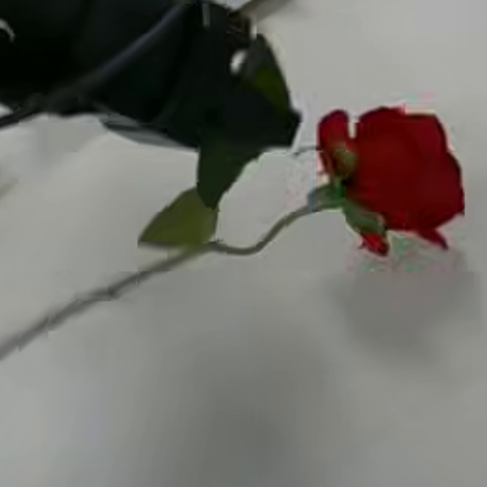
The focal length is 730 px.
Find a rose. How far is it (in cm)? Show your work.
Pixel: (391, 166)
Edge pixels: (383, 108), (399, 231)
Span in the image = sqrt((399 - 383)^2 + (231 - 108)^2) = 124 px
True span ≈ 6.8 cm
Depth = focal length * true span / span in the image = 730 * 6.8 / 124 = 40.0 cm
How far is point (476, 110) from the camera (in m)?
0.509
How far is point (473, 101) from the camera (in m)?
0.517
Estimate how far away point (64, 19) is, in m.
0.300
